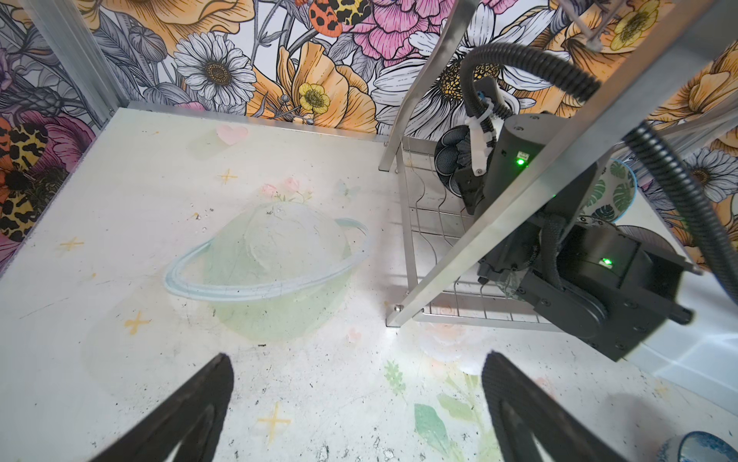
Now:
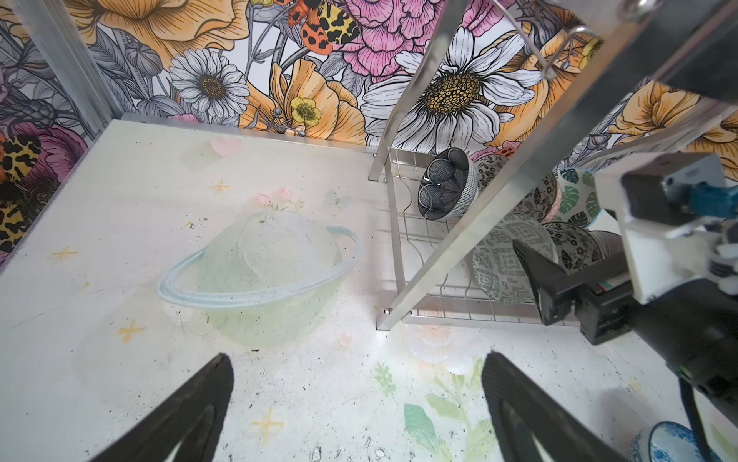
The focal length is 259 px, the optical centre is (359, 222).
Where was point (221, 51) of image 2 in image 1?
[227, 34]
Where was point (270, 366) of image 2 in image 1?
[277, 362]
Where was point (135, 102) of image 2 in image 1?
[141, 89]
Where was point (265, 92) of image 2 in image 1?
[272, 78]
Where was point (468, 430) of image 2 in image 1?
[481, 433]
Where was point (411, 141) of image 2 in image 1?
[424, 129]
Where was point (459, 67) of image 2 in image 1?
[478, 48]
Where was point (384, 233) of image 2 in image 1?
[395, 226]
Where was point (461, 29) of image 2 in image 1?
[481, 6]
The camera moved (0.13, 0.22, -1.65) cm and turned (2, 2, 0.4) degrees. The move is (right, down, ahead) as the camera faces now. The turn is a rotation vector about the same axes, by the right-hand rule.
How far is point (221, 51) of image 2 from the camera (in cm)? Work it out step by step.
Same point in image 1: (227, 34)
Lens distortion: small, but non-square pixels can throw off triangulation
Depth ≈ 42.8 cm
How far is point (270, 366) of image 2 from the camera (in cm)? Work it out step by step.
Same point in image 1: (277, 362)
Lens distortion: small, but non-square pixels can throw off triangulation
Depth ≈ 30.8 cm
